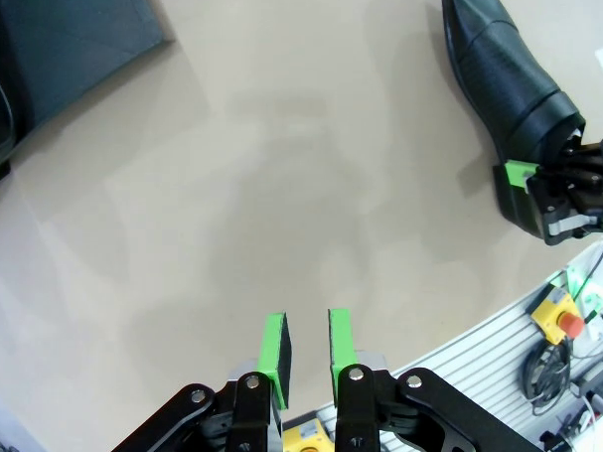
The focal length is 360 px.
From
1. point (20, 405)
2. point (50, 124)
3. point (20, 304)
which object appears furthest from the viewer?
point (20, 405)

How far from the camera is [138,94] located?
29.5 centimetres

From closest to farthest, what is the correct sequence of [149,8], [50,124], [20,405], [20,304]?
1. [149,8]
2. [50,124]
3. [20,304]
4. [20,405]

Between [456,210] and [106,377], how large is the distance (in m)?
0.434

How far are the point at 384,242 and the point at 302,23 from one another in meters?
0.225

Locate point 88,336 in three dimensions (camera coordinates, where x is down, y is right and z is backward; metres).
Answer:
(0.121, -0.238, -0.340)

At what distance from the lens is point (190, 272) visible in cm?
33.7

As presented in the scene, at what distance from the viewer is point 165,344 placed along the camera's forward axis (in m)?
0.350

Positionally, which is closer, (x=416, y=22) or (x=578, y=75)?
(x=416, y=22)

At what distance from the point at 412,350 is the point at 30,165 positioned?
464mm

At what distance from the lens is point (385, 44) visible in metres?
0.306

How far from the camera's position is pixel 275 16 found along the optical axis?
291 millimetres

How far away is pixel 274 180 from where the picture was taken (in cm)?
32.5

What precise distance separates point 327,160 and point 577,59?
1.174 feet

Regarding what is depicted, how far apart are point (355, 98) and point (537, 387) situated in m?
0.658

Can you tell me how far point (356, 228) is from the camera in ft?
1.123

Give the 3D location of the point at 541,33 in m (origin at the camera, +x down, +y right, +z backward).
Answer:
(-0.229, 0.281, -0.312)

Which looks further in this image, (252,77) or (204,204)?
(204,204)

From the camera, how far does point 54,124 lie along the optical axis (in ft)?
0.952

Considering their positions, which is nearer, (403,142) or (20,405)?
(403,142)

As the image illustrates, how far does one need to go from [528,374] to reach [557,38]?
584mm

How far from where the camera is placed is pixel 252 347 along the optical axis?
36.0 centimetres

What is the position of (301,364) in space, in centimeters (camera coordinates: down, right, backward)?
(14.9, 0.0, -37.0)
